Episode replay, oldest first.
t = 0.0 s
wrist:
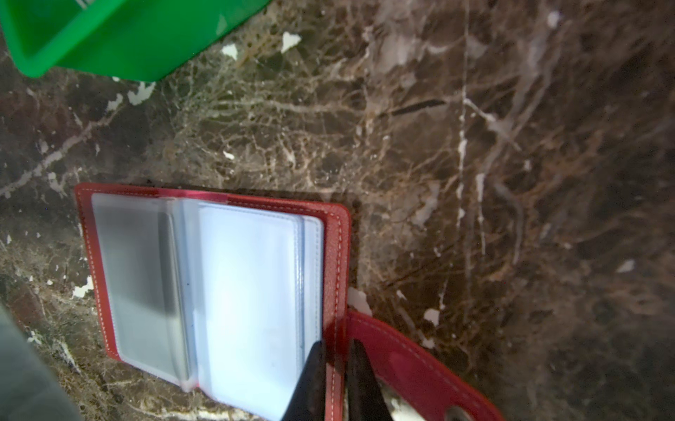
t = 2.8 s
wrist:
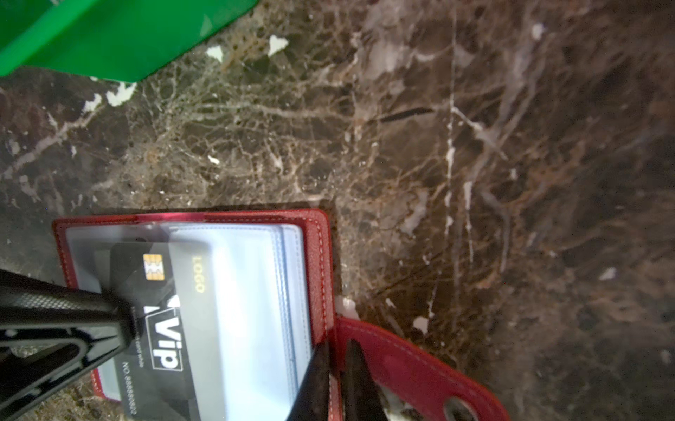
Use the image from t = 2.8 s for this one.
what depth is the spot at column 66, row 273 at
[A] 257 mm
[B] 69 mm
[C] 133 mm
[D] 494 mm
[C] 133 mm

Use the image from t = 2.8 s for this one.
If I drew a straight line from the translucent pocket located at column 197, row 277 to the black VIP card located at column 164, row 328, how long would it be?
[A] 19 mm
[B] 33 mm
[B] 33 mm

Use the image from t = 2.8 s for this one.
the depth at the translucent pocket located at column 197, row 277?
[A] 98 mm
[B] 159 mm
[A] 98 mm

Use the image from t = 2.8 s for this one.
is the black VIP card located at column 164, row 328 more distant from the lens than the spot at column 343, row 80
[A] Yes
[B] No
[A] Yes

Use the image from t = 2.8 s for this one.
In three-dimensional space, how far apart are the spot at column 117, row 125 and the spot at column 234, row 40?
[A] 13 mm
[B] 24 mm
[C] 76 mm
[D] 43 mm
[C] 76 mm

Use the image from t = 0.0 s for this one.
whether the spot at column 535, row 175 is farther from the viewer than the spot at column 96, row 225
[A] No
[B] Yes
[A] No

